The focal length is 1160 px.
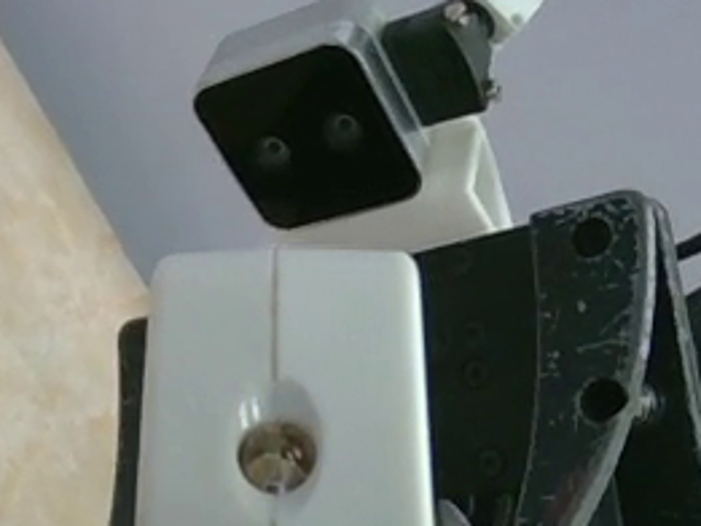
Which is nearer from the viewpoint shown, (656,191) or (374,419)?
(374,419)

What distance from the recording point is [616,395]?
196 mm

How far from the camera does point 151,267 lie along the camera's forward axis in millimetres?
931

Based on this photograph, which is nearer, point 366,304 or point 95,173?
point 366,304

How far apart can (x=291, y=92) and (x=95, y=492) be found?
1.585 feet

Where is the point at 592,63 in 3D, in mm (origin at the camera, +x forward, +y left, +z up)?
(827, -167, 137)

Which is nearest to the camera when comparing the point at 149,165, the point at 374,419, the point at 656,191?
the point at 374,419

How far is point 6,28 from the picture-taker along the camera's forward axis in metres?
0.94

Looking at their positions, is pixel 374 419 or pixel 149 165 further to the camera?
pixel 149 165

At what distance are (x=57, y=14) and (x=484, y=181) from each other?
0.73m

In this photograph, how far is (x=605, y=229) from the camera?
216 mm

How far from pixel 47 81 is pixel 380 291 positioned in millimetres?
895

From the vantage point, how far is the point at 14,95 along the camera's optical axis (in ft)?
2.79

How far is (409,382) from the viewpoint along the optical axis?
0.08 m

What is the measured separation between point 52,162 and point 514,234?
0.67 meters

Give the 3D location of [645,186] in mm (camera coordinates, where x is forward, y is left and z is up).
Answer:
(828, -207, 52)

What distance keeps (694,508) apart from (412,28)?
11.6cm

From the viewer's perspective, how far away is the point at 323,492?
0.264 feet

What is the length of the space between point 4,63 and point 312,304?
83.4cm

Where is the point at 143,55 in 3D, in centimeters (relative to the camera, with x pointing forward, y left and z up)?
(91.4, 16.1, 15.9)

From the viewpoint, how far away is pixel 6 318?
0.69 metres

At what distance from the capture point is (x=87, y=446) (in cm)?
69.7

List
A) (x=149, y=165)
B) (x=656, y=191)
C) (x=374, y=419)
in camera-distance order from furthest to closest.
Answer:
(x=149, y=165) > (x=656, y=191) > (x=374, y=419)
